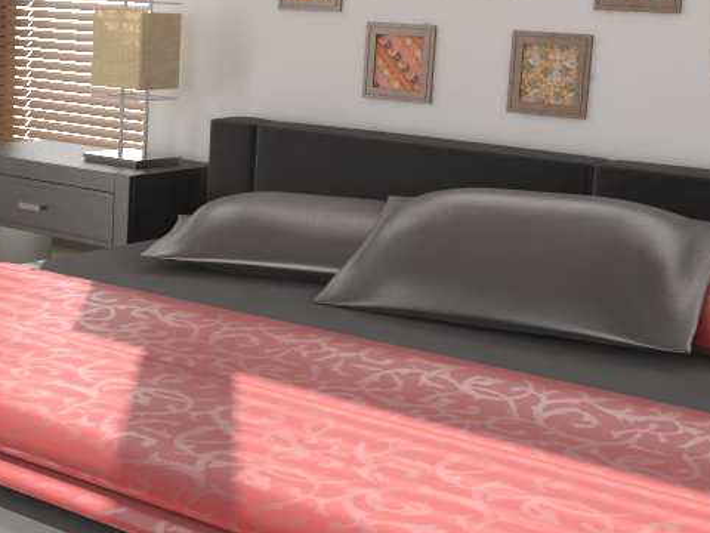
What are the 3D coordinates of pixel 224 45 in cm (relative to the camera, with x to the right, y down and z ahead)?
(-37, -63, 371)

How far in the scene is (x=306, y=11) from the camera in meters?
3.55

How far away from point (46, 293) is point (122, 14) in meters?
1.34

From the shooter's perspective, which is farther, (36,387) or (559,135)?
(559,135)

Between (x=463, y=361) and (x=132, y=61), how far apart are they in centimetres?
176

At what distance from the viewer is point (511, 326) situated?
7.94 feet

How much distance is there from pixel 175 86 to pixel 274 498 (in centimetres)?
235

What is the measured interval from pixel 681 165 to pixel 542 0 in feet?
1.68

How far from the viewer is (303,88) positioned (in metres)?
3.59

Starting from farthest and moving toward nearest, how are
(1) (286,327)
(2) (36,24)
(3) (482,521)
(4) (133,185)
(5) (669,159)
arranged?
1. (2) (36,24)
2. (4) (133,185)
3. (5) (669,159)
4. (1) (286,327)
5. (3) (482,521)

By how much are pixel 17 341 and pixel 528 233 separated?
1.01 m

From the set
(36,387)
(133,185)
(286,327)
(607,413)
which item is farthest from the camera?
(133,185)

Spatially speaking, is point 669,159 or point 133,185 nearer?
point 669,159

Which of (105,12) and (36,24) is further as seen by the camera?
(36,24)

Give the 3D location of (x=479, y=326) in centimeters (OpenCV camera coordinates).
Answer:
(23, 11, 245)

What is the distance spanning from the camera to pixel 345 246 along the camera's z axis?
2.76 m

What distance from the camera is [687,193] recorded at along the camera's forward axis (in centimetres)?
291

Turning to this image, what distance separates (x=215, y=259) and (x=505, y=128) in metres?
0.92

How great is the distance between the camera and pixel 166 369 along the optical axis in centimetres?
189

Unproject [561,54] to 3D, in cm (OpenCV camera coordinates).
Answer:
(49, -51, 320)

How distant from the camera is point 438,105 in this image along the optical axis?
11.1ft

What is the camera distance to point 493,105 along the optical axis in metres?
3.31

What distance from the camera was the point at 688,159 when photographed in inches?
122
